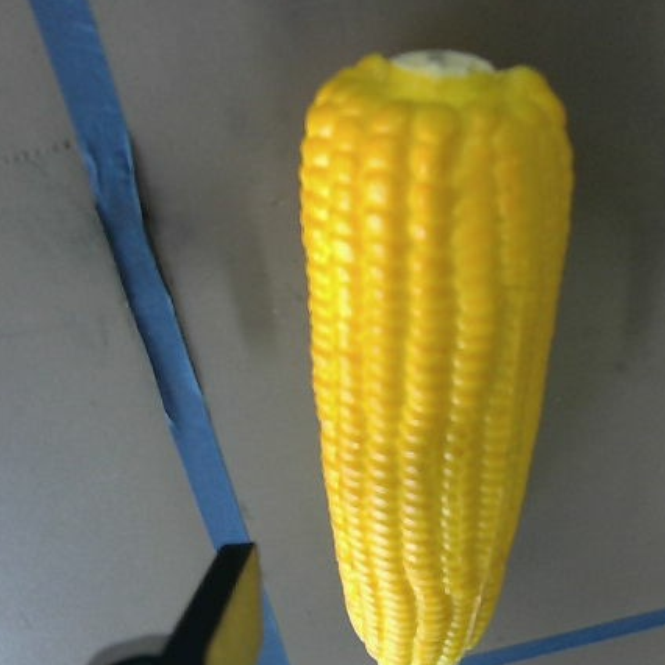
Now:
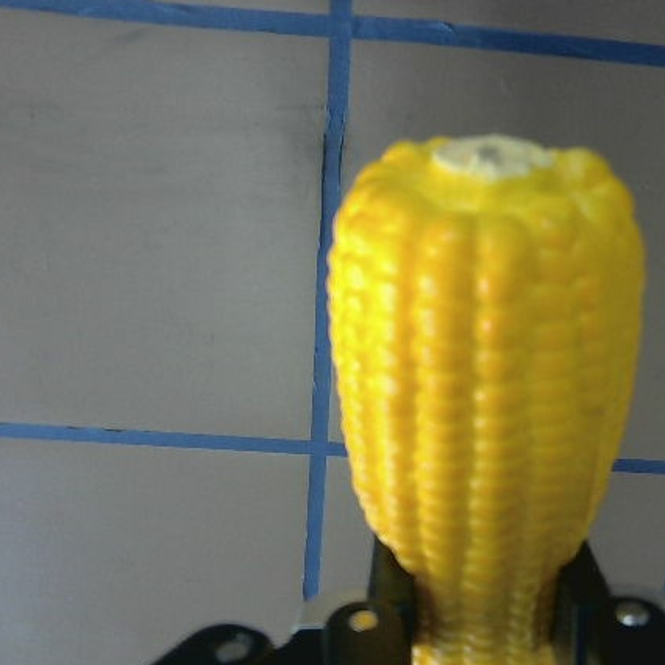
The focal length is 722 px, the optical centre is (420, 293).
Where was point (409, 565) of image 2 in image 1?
moved
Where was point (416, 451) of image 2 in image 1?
moved
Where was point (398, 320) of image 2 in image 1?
moved
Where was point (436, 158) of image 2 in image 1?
moved
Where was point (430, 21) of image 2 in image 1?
out of view
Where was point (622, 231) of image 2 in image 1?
moved
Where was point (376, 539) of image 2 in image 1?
on the gripper
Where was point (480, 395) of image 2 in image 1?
moved
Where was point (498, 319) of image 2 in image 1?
moved
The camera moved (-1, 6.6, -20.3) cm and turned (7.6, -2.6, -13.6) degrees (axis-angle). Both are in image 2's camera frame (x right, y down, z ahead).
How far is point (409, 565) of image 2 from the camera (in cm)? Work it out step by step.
Same point in image 1: it moved, so can't triangulate
Estimated depth ≈ 13.1 cm
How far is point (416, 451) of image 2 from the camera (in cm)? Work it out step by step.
Same point in image 1: it moved, so can't triangulate
Estimated depth ≈ 11.5 cm
